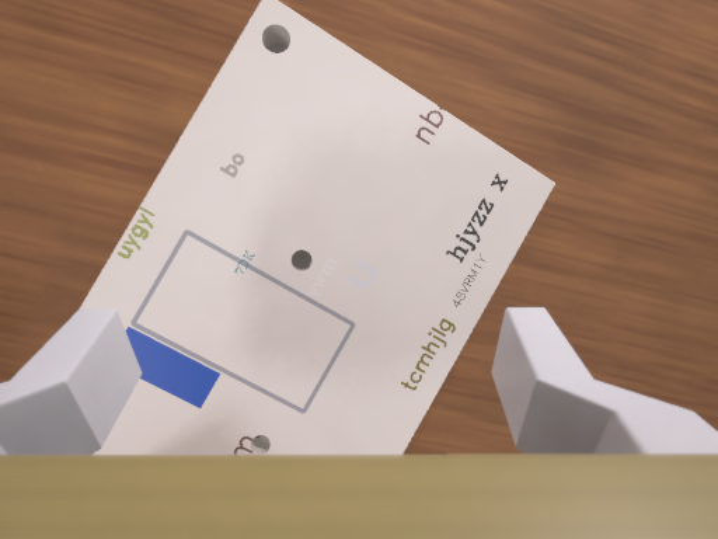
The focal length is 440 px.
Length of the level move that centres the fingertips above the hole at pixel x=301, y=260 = 19 millimeters
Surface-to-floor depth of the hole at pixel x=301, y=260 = 12 millimeters
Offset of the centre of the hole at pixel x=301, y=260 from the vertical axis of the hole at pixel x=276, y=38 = 78 millimeters
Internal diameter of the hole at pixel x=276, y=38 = 10 millimeters
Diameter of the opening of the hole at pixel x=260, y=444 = 7 millimeters
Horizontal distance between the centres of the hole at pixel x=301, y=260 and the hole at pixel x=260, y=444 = 68 millimeters
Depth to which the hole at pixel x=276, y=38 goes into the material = 15 millimeters
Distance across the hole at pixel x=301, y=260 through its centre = 8 millimeters
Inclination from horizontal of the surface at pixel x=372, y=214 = 0°
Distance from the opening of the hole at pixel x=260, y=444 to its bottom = 5 millimeters
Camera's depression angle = 82°
